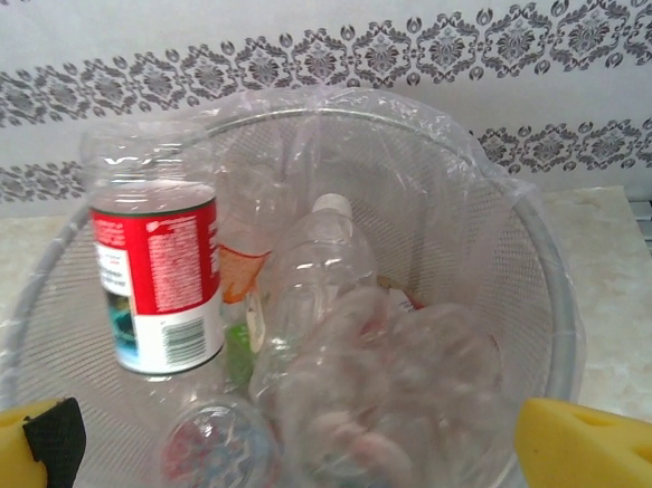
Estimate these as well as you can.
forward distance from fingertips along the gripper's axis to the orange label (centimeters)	18.7
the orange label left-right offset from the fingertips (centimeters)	3.6 to the left
